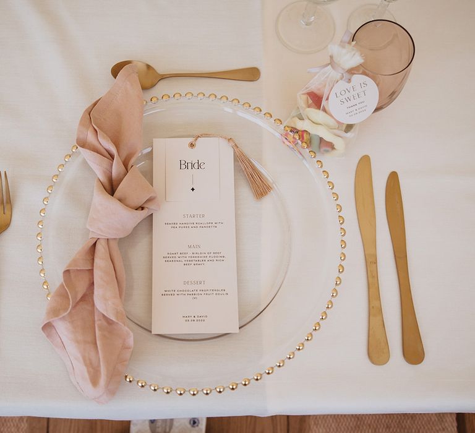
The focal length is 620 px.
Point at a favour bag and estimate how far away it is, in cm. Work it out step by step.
Position in the image: (334, 101)
Opposite edges: (317, 150), (349, 33)
Apparent span = sqrt((349 - 317)^2 + (150 - 33)^2) = 121 px
Physical span: about 12.8 cm
Depth = focal length * physical span / apparent span = 620 * 12.8 / 121 = 65.6 cm
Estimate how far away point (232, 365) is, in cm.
62.7
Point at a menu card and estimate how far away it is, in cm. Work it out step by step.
Position in the image: (195, 237)
Opposite edges: (189, 139), (195, 332)
Apparent span = sqrt((195 - 189)^2 + (332 - 139)^2) = 193 px
Physical span: about 20.5 cm
Depth = focal length * physical span / apparent span = 620 * 20.5 / 193 = 65.9 cm
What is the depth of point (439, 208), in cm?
71.2
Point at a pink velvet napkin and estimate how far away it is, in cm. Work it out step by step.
Position in the image: (99, 258)
Opposite edges: (86, 396), (126, 67)
Apparent span = sqrt((126 - 86)^2 + (396 - 67)^2) = 331 px
Physical span: about 32.8 cm
Depth = focal length * physical span / apparent span = 620 * 32.8 / 331 = 61.4 cm
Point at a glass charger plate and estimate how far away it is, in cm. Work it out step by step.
Position in the image: (263, 242)
Opposite edges: (72, 148), (315, 331)
Apparent span = sqrt((315 - 72)^2 + (331 - 148)^2) = 304 px
Physical span: about 32.3 cm
Depth = focal length * physical span / apparent span = 620 * 32.3 / 304 = 65.9 cm
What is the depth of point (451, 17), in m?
0.777
